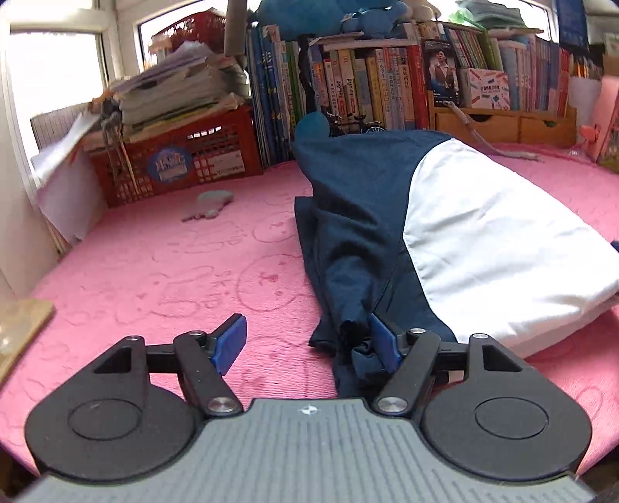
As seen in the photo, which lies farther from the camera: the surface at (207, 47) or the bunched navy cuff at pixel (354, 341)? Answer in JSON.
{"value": "surface at (207, 47)"}
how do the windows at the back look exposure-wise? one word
Overexposed
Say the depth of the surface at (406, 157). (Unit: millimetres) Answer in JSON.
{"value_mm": 258}
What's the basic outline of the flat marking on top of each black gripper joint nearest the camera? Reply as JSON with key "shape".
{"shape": "round"}
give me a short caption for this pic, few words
Gripper holding a garment on a bed
